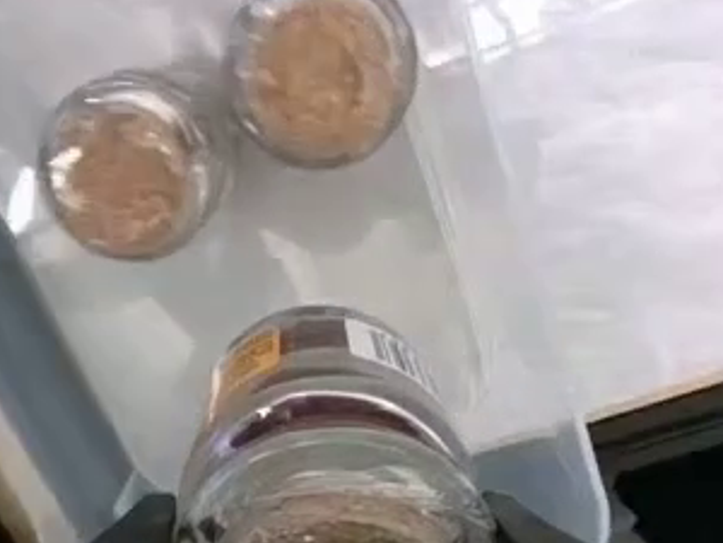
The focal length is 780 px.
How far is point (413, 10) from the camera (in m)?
0.204
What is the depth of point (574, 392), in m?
0.246
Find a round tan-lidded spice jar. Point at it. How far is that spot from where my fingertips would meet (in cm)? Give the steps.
Where the fingertips would meet: at (327, 528), depth ≈ 11.0 cm
Round tan-lidded spice jar: at (336, 517), depth ≈ 7.9 cm
Ahead = object depth - fingertip depth = 7.9 - 11.0 = -3.1 cm
Right of the fingertips ≈ -0.2 cm
Down from the fingertips ≈ -0.6 cm
Distance = sqrt(ahead^2 + right^2 + down^2) = sqrt((-3.1)^2 + (-0.2)^2 + (-0.6)^2) = 3.2 cm
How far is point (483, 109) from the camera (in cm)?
21.3
